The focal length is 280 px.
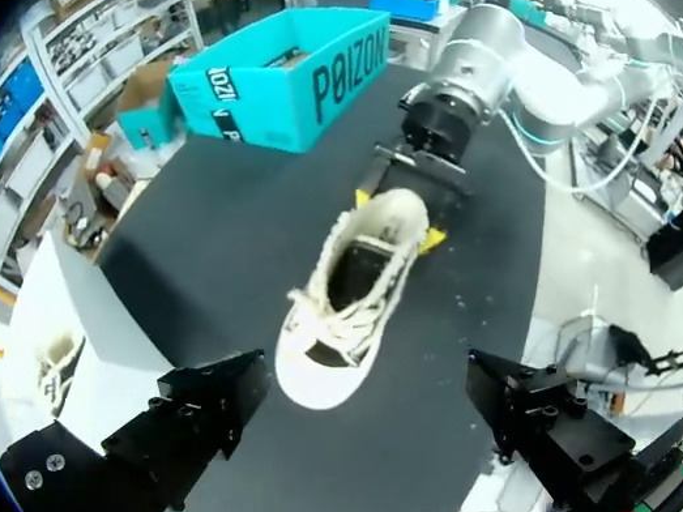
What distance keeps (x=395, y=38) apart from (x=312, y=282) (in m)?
1.752

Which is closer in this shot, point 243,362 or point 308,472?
point 243,362

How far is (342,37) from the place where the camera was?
1.137 ft

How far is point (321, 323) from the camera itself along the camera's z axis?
0.225m

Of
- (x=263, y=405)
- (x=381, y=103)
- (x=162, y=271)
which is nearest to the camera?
(x=263, y=405)

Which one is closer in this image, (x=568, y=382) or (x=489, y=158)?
(x=568, y=382)

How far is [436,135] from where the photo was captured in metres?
0.239

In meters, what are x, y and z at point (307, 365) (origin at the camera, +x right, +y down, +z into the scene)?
(-0.032, 0.097, 0.233)

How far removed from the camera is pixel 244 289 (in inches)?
12.99

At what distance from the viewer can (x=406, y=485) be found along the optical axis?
216mm

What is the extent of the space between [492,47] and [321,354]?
399 mm

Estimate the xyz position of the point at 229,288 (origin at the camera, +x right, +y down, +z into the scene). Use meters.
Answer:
(-0.144, 0.040, 0.332)

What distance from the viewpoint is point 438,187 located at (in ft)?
1.256

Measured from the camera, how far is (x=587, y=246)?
1.116 meters

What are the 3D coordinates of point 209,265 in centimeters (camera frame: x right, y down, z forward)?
(-18.1, 1.3, 34.8)

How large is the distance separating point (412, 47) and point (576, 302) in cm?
170.8

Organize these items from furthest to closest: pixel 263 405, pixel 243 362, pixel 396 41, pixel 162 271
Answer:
1. pixel 396 41
2. pixel 162 271
3. pixel 263 405
4. pixel 243 362

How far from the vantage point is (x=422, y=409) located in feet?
0.836

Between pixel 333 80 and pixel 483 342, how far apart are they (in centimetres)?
44.5

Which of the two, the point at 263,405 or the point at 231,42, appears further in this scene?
the point at 231,42

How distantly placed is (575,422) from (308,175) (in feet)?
1.358

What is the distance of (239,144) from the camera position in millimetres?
455

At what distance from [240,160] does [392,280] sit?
354 millimetres
